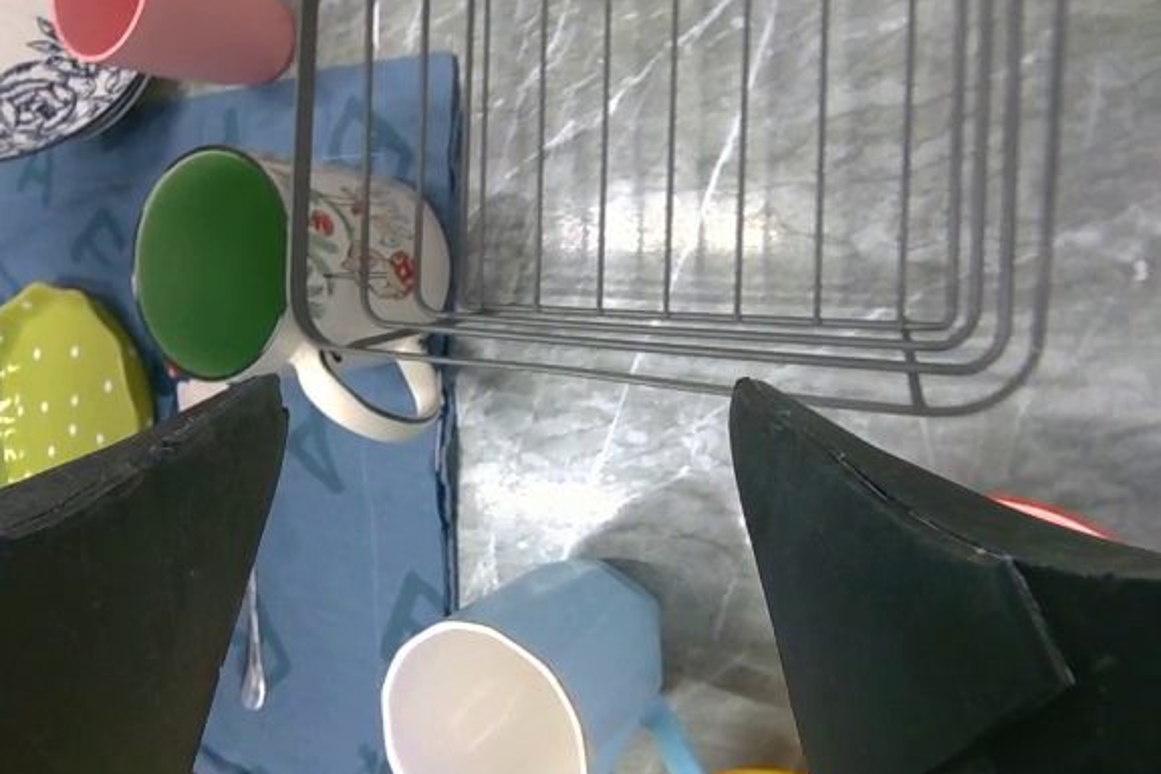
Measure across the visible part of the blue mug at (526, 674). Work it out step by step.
Physical span ≈ 10.7 cm
Edge pixels: (388, 674), (660, 674)
Span in pixels = 660 - 388 = 272 px
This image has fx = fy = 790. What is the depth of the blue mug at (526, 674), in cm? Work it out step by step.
Depth = focal length * physical span / span in pixels = 790 * 10.7 / 272 = 31.1 cm
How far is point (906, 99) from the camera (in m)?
0.31
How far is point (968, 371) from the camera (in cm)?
29.7
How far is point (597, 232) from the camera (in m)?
0.37
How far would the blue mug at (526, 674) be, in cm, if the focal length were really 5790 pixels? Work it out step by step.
Depth = focal length * physical span / span in pixels = 5790 * 10.7 / 272 = 227.8 cm
